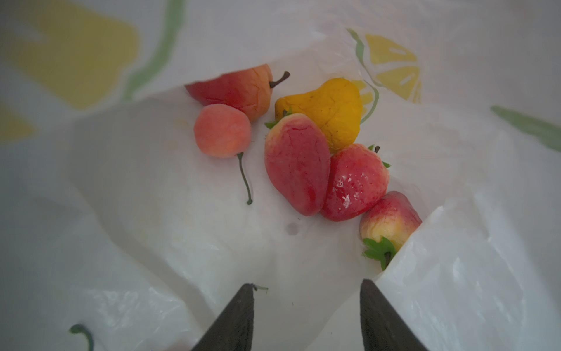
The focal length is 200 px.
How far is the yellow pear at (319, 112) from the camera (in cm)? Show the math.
Real size: about 6.1 cm
Edge pixels: (311, 90), (335, 152)
Size in the image = sqrt((335 - 311)^2 + (152 - 90)^2) = 66 px
Depth = focal length * real size / size in the image = 200 * 6.1 / 66 = 18.5 cm
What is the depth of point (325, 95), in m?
0.183
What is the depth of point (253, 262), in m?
0.146
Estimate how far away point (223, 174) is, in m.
0.163
